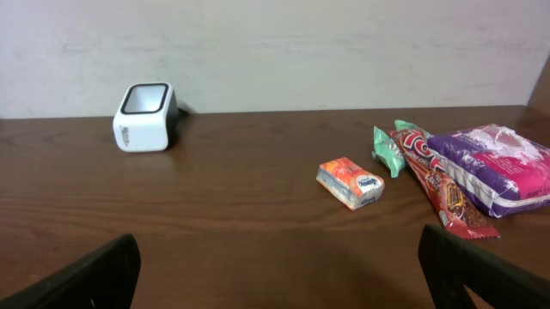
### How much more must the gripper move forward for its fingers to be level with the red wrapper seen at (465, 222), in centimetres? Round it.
Approx. 18 centimetres.

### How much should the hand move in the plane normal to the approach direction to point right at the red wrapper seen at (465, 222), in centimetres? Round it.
It's 21 centimetres to the right and 13 centimetres down.

